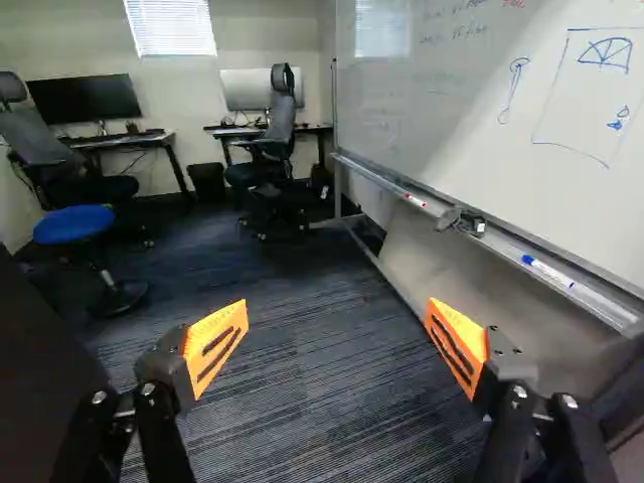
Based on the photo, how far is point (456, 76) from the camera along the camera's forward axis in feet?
2.432

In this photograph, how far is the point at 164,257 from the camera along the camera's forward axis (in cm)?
186.1

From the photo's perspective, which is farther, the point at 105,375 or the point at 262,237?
the point at 262,237

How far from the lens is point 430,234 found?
4.037 ft

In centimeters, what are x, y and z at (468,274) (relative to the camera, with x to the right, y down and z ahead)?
(58.4, 9.5, 101.3)

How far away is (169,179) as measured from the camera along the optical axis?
2856 millimetres

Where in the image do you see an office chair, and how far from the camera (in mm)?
[267,166], 2026 mm

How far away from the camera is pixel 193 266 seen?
69.04 inches

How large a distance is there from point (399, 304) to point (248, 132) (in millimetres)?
2190

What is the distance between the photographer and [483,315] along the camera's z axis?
95.5 centimetres

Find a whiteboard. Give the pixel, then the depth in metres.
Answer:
(483, 120), 0.684 metres

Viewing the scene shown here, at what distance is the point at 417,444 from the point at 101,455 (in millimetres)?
1057

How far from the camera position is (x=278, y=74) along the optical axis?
177.9 centimetres

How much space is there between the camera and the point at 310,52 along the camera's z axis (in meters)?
2.652

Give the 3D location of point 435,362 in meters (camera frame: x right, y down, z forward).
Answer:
(0.483, 0.514, 1.104)

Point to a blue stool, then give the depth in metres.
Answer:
(74, 225), 1.104 metres

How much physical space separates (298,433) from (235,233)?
169.7cm

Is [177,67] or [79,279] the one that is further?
[177,67]

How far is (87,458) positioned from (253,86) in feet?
10.235

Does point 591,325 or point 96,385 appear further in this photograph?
point 96,385
